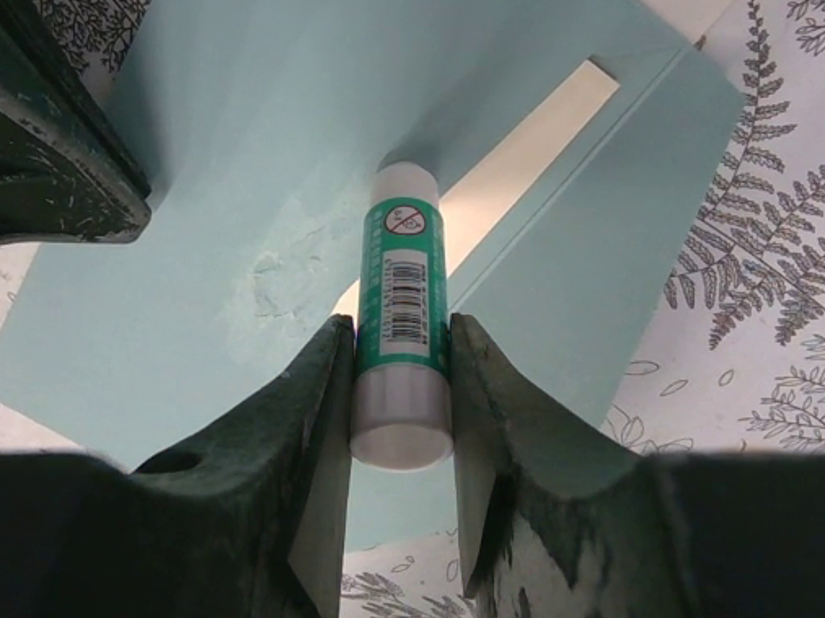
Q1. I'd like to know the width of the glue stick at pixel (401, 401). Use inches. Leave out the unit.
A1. 0.7

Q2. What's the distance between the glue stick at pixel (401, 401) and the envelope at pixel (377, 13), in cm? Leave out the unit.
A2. 9.2

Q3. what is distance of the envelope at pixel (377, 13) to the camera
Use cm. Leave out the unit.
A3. 16.6

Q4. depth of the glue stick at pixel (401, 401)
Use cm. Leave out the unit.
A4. 12.7

